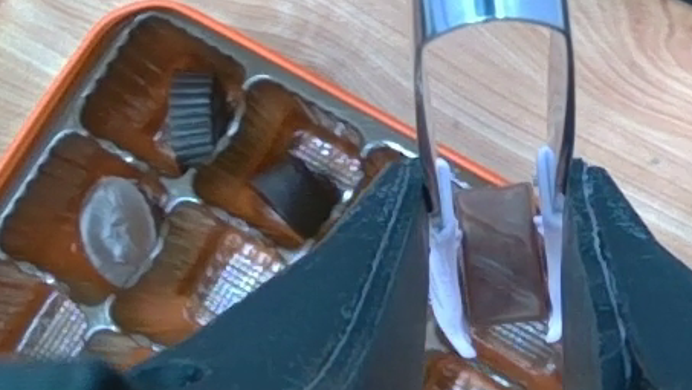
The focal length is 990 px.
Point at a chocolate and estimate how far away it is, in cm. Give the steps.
Position in the image: (504, 276)
Opposite edges: (491, 187), (509, 322)
Apparent span = sqrt((509 - 491)^2 + (322 - 187)^2) = 136 px
True span ≈ 2.0 cm
Depth = focal length * true span / apparent span = 990 * 2.0 / 136 = 14.6 cm
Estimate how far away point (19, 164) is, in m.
0.29
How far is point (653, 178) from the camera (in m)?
0.34
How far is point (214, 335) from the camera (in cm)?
8.4
